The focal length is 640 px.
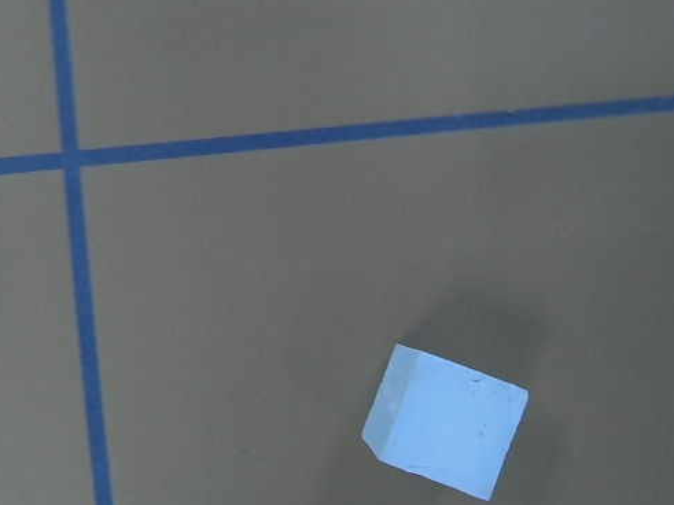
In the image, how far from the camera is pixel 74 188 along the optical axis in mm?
374

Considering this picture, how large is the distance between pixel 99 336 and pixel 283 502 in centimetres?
14.9

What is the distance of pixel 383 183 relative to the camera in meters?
0.40

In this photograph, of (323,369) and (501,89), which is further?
(501,89)

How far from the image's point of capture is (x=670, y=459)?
0.41m

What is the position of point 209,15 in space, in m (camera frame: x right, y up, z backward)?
(-0.078, 0.144, -0.393)

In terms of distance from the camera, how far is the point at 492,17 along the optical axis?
1.360ft

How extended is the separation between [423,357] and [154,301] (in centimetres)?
16.3

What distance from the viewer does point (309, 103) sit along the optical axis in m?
0.40

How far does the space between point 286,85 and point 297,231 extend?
90mm

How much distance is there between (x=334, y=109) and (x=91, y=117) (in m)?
0.15

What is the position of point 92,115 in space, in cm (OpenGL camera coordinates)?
(-14.7, 8.2, -37.9)

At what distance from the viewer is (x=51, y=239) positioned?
0.37m

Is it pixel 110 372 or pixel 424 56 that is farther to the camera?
pixel 424 56

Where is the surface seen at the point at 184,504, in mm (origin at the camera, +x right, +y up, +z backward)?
(-91, -150, -368)

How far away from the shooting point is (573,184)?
41.2 cm

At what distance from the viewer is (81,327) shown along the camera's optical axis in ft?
1.21

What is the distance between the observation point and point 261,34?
396 millimetres

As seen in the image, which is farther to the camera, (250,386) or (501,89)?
(501,89)

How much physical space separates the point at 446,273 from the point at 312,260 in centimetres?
8.4

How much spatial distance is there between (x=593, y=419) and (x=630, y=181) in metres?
0.15
